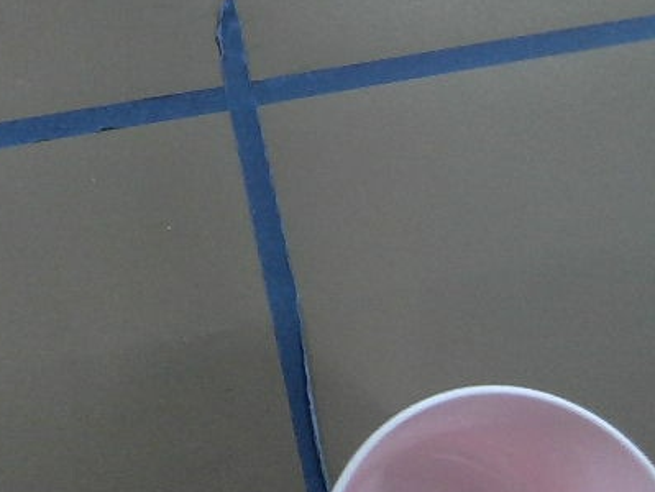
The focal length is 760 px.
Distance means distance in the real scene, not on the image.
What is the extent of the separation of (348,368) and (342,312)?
0.018 metres

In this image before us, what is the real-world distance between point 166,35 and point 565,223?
157 mm

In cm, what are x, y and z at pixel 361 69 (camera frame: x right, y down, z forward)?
(1.3, -6.5, 27.8)

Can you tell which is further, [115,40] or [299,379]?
[115,40]

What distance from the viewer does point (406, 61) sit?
280mm

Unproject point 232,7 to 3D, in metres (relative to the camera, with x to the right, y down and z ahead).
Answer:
(-0.036, -0.089, 0.279)

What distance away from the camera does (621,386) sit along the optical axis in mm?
254

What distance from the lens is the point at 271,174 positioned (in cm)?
26.3

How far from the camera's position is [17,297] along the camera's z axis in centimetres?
24.4

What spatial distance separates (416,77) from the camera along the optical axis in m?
0.279

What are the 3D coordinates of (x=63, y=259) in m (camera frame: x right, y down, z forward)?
(-0.087, 0.005, 0.248)

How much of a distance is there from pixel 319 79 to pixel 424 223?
65 millimetres

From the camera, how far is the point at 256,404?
0.793 ft

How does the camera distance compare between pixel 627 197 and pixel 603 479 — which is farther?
pixel 627 197

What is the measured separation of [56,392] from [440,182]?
144mm

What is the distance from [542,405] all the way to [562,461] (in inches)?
0.92

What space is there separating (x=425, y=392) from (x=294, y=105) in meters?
0.108

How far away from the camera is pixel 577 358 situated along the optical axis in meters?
0.255

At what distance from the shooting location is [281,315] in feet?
0.821

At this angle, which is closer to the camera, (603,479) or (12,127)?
(603,479)

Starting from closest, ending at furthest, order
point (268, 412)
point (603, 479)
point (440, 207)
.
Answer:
point (603, 479)
point (268, 412)
point (440, 207)

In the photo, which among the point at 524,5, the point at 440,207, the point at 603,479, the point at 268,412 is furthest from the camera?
the point at 524,5

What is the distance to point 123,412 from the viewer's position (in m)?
0.238
